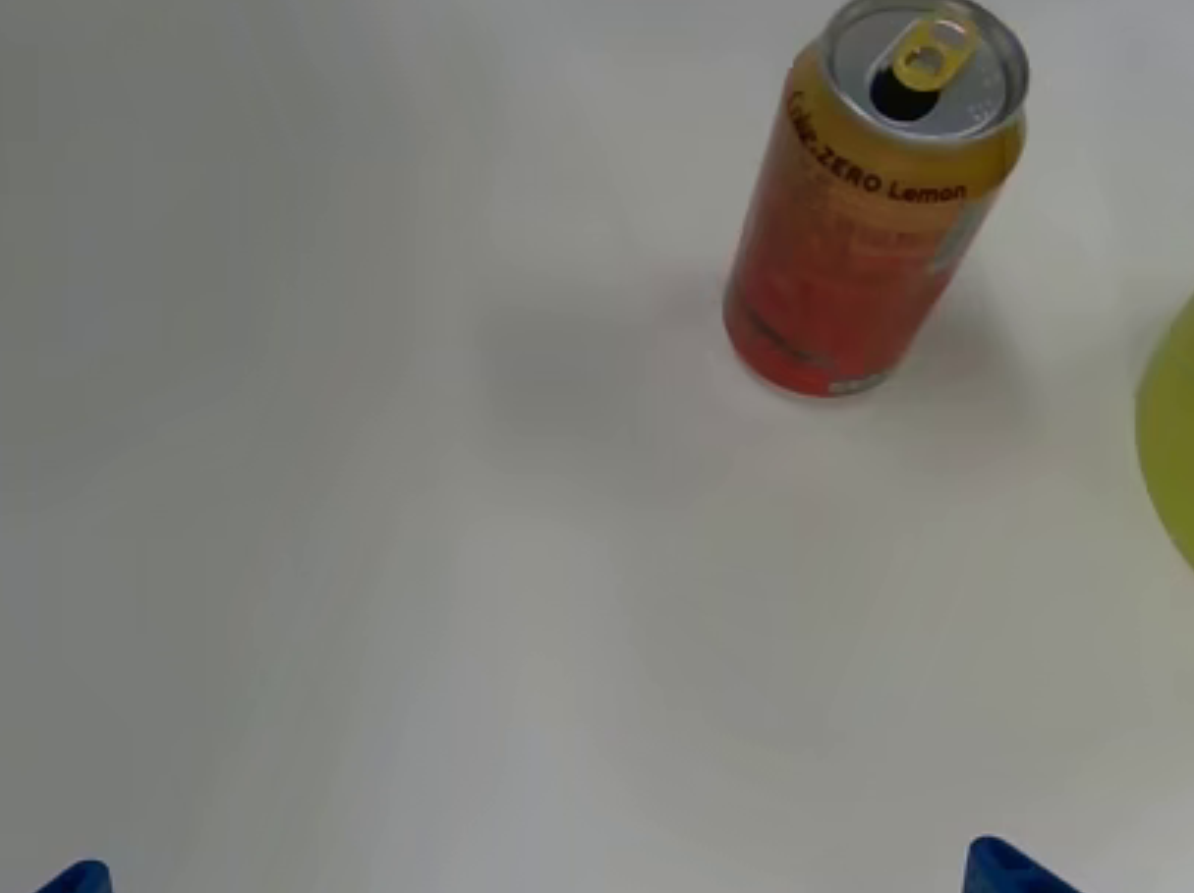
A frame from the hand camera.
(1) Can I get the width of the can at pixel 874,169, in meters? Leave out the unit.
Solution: 0.063
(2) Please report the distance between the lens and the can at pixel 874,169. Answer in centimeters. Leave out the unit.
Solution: 29.6
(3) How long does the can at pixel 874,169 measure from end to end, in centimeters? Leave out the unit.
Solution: 12.6
